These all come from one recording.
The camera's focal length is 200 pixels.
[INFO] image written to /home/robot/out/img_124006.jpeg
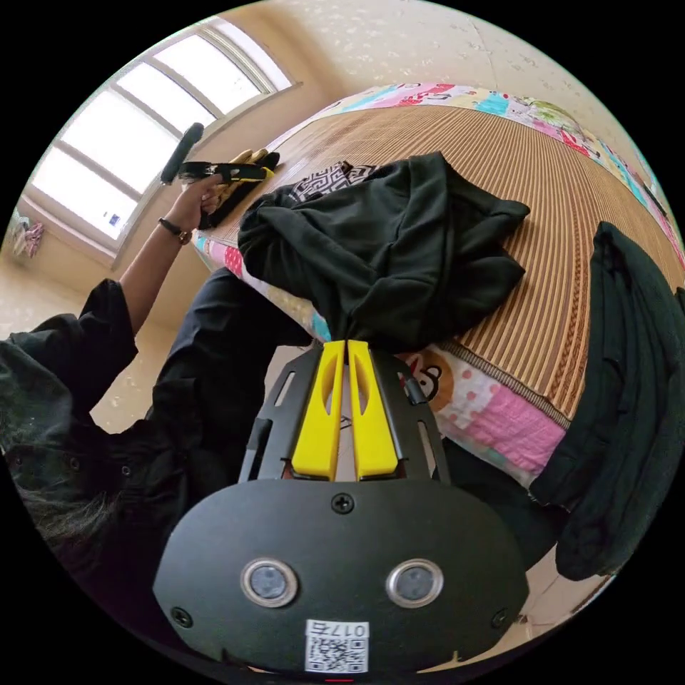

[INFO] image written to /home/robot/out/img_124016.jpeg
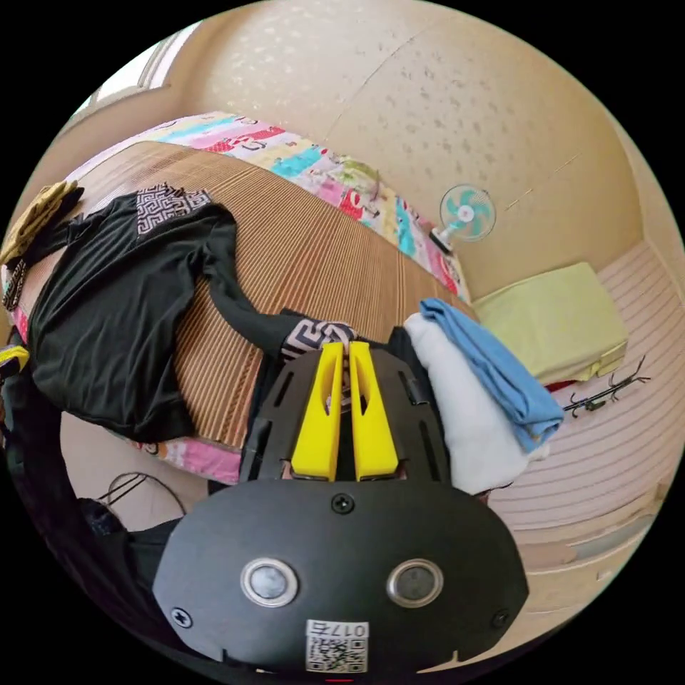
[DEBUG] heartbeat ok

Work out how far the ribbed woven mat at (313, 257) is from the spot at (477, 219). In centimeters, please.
128.7 cm
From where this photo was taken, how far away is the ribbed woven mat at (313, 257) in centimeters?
56.9 cm
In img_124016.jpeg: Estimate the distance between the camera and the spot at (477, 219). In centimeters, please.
102.6 cm
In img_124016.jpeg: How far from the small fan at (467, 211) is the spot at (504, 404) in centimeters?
143.9 cm
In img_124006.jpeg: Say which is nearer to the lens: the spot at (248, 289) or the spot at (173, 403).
The spot at (173, 403)
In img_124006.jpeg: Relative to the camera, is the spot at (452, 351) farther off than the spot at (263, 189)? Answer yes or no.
No
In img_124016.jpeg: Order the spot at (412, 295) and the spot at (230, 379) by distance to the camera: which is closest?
The spot at (230, 379)
